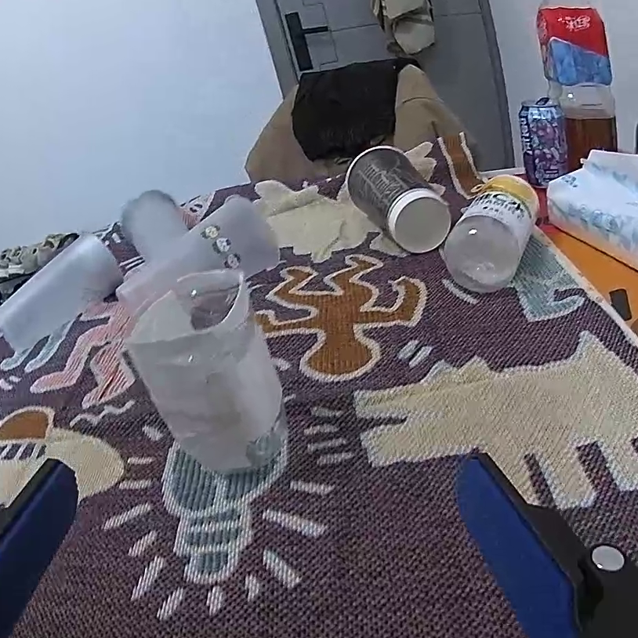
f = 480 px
When the frosted cup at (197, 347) is dragged toward the photo's centre, which side of it leads, right or left? Format: JSON
=> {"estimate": "right"}
If the frosted cup had to be moved to sit on the centre marker, should it go left or right? Format: JSON
=> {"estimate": "right"}
